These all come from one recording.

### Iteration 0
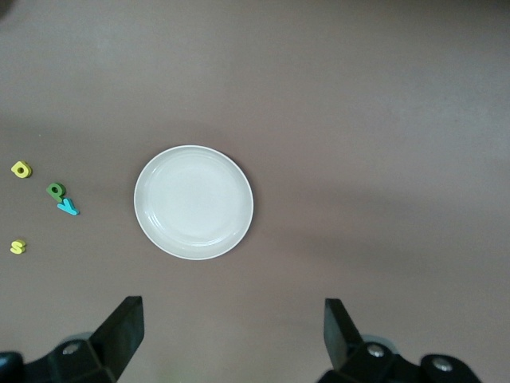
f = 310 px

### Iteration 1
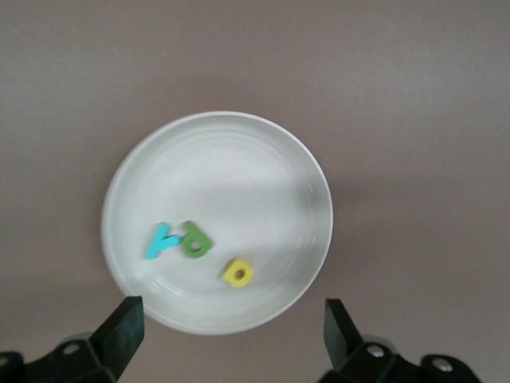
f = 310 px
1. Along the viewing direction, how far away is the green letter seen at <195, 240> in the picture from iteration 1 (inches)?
The green letter seen at <195, 240> in the picture from iteration 1 sits about 11.1 inches away.
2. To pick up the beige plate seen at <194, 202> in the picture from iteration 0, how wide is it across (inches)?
Somewhere near 7.9 inches.
